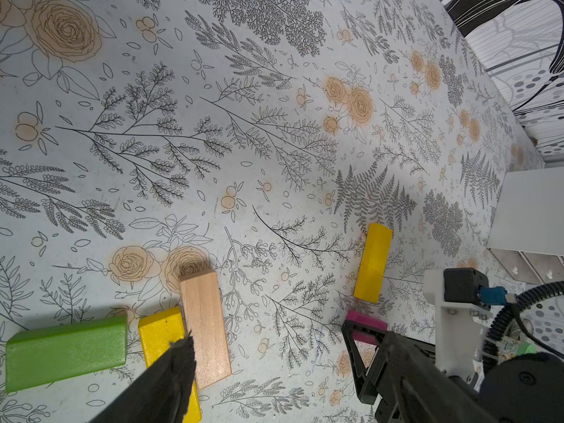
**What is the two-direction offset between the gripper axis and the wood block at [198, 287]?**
7.2 cm left / 5.3 cm down

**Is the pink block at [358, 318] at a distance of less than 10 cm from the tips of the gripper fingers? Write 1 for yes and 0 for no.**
0

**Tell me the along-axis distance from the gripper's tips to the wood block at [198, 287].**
8.8 cm

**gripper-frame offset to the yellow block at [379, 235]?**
11.9 cm right / 7.2 cm down / 19.4 cm forward

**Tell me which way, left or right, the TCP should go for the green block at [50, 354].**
Left

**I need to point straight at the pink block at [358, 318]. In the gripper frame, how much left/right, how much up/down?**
9.1 cm right / 15.5 cm down

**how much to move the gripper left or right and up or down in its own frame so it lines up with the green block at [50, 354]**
15.3 cm left / 5.9 cm down

